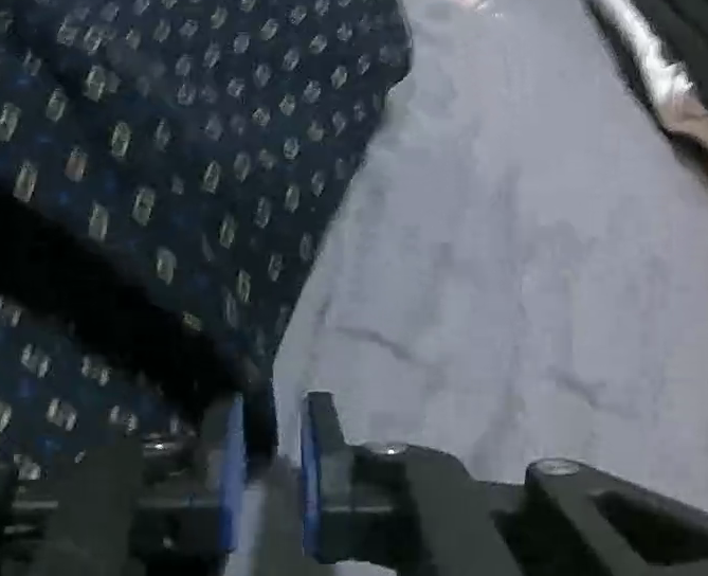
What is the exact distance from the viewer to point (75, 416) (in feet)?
0.43

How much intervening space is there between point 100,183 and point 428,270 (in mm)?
128

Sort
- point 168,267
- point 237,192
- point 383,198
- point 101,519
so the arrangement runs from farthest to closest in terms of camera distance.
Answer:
point 383,198 → point 237,192 → point 168,267 → point 101,519

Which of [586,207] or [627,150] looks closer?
[586,207]

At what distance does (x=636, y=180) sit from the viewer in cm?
49.4

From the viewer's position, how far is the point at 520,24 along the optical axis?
604 millimetres

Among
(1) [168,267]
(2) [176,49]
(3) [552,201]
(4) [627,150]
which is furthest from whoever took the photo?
(4) [627,150]

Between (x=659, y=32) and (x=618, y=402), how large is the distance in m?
0.61

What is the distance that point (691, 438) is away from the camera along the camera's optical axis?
28.7 centimetres

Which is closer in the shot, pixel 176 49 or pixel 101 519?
pixel 101 519

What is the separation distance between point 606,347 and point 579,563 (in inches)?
9.05

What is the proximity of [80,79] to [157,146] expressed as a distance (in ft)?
0.07

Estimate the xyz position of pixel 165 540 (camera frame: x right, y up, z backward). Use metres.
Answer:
(-0.022, -0.031, -0.091)

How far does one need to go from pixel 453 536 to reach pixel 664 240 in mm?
406

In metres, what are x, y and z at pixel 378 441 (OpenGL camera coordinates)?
(0.006, -0.036, -0.182)

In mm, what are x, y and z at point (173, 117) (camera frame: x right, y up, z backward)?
(-38, 36, -162)

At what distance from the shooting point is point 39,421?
12.5cm

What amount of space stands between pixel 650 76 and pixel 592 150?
0.32m

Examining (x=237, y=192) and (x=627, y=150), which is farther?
(x=627, y=150)

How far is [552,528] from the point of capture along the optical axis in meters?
0.08

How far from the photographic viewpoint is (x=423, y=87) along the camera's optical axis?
358 mm

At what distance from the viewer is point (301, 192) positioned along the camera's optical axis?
187 mm

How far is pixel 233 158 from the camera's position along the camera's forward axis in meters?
0.17
